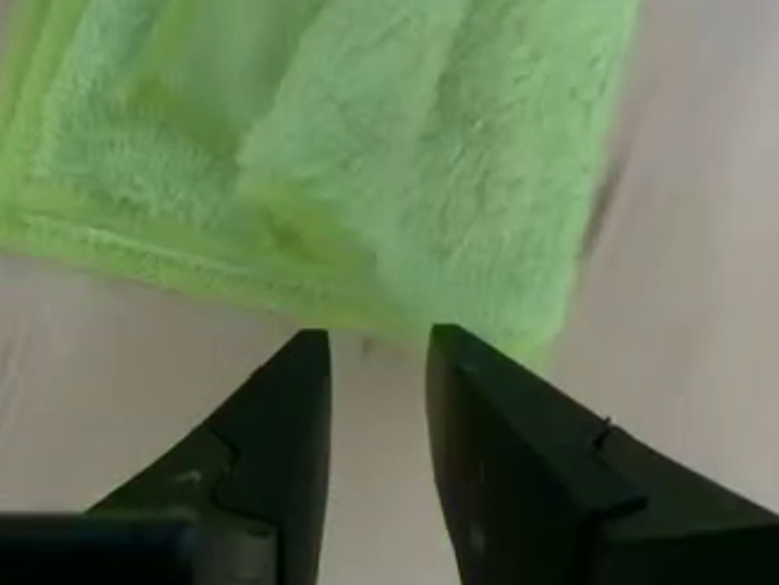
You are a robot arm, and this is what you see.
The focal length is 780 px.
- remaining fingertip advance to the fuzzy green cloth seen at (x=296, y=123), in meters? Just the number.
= 0.018
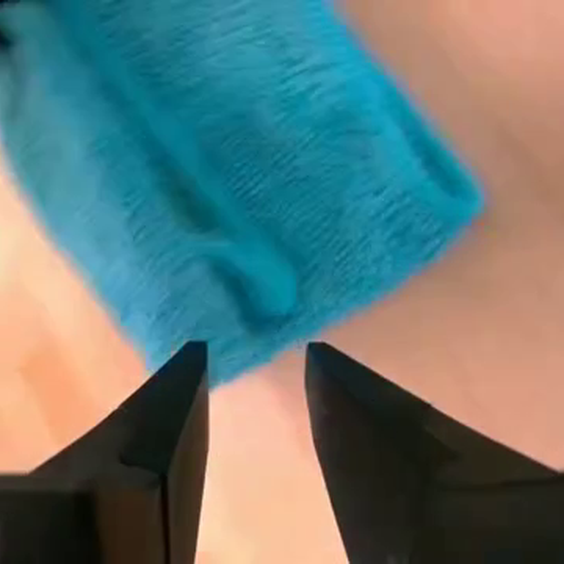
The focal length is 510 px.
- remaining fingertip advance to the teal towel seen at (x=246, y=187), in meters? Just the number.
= 0.043
